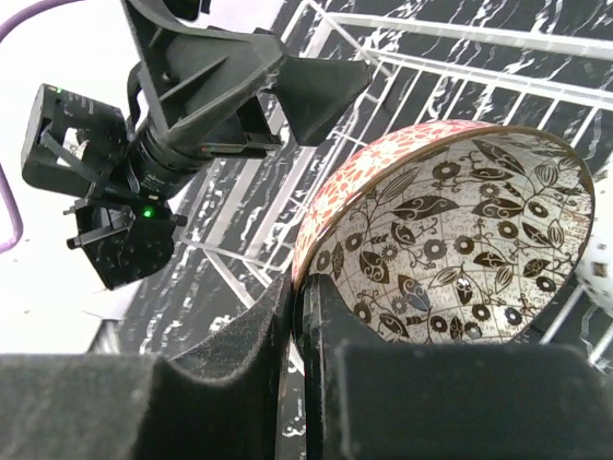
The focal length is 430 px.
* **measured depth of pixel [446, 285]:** 7.7 inches.
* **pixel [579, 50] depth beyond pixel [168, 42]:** 3.2 inches.
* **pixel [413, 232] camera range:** 7.6 inches.
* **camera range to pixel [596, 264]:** 8.5 inches.
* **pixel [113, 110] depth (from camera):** 12.4 inches.
